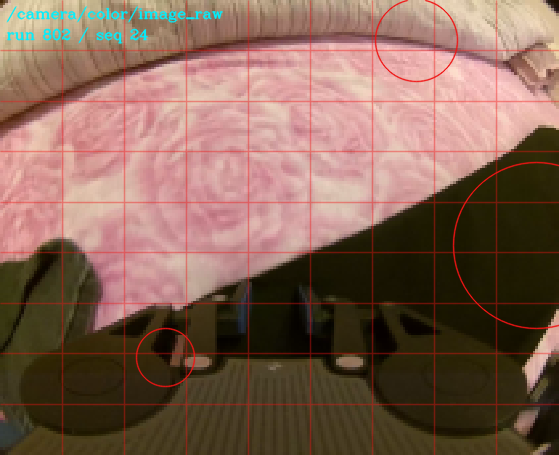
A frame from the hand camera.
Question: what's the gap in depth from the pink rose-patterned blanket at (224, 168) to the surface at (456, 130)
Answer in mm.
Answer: About 58 mm

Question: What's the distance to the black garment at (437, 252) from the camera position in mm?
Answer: About 174 mm

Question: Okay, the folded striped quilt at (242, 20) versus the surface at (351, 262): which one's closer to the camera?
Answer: The surface at (351, 262)

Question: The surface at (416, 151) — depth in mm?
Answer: About 217 mm

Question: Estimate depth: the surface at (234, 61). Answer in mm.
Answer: About 234 mm

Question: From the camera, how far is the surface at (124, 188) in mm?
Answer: About 168 mm

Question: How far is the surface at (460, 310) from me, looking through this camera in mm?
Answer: About 158 mm

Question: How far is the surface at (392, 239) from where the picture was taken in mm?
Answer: About 176 mm

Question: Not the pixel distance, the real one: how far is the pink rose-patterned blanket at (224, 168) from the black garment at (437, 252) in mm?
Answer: About 174 mm

